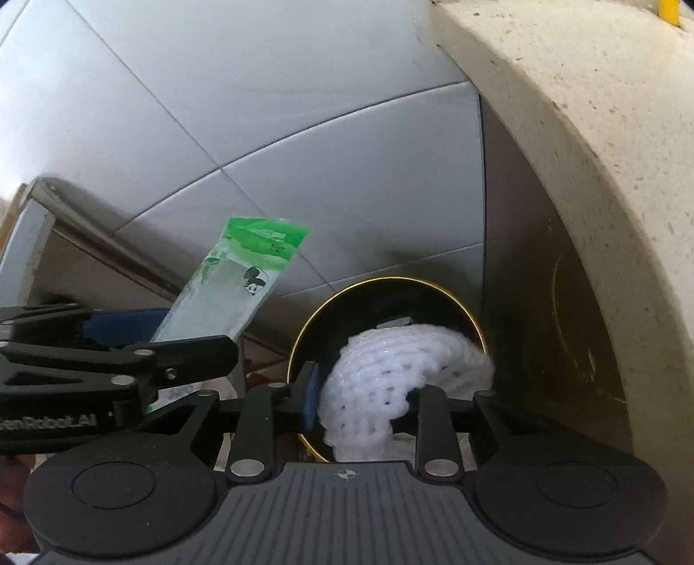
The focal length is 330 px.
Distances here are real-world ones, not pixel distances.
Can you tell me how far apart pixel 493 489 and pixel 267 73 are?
252 millimetres

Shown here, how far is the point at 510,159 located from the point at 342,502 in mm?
231

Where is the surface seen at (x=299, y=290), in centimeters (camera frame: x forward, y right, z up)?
(47.6, -6.8, -1.2)

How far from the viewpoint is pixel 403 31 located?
0.17m

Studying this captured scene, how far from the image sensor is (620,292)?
2.80 inches

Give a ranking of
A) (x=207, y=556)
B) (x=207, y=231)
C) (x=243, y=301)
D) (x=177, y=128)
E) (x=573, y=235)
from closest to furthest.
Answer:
(x=207, y=556)
(x=573, y=235)
(x=243, y=301)
(x=177, y=128)
(x=207, y=231)

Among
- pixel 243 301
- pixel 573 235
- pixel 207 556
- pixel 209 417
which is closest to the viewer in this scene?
pixel 207 556

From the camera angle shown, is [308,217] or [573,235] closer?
[573,235]

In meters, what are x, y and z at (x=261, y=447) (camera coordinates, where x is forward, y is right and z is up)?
(0.060, -0.018, -0.034)

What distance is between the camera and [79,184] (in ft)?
0.78

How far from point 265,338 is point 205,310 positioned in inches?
18.12

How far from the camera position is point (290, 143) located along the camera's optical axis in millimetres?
255

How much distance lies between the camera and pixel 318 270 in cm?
43.2

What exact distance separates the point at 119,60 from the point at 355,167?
22.4cm

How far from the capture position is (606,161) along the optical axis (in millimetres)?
67

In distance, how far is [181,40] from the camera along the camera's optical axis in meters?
0.16

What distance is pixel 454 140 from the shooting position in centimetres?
26.0

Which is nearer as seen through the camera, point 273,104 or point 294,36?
point 294,36

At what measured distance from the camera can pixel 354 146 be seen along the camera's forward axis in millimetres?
265

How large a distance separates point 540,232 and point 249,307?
0.18 meters

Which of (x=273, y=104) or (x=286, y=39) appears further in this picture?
(x=273, y=104)

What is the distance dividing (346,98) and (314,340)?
11.35 inches

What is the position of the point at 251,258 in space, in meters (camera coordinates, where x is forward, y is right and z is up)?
(0.180, -0.054, 0.014)
